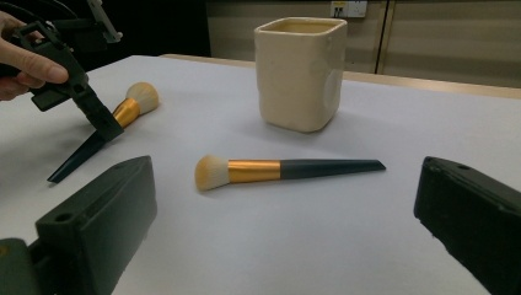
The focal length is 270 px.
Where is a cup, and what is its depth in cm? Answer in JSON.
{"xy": [301, 43], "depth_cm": 24.6}
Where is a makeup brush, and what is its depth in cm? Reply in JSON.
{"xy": [219, 171], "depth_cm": 23.3}
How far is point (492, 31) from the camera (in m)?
1.124
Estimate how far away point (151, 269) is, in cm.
17.9
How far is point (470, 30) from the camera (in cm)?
115.7
